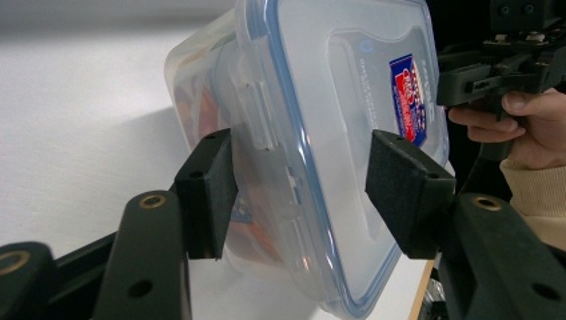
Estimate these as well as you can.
Input: camera to pixel <264, 19> distance pls
(in millimetres) Just the number.
Output: 84
Input: I'm trying to tell which is farther from the camera, pixel <449, 90> or pixel <138, 208>.
Output: pixel <449, 90>
Input: How far does pixel <82, 78> lie from the point of view of this shot? (in millimetres) Just the number.
Output: 134
